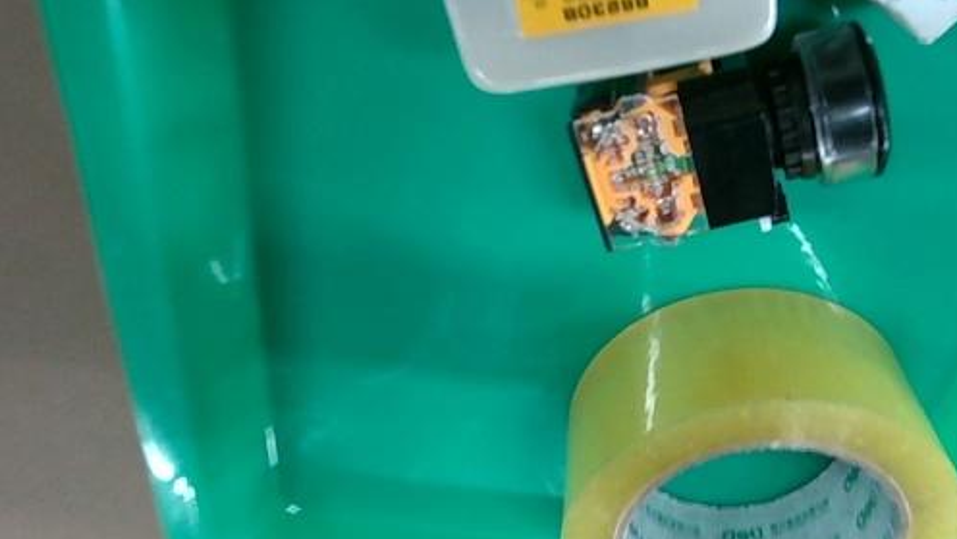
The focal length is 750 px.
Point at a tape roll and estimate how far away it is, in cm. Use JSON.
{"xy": [759, 369], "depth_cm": 19.0}
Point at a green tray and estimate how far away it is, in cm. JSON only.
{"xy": [367, 292], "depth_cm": 21.4}
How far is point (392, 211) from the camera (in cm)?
19.9
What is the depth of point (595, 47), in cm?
12.9
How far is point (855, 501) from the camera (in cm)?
23.5
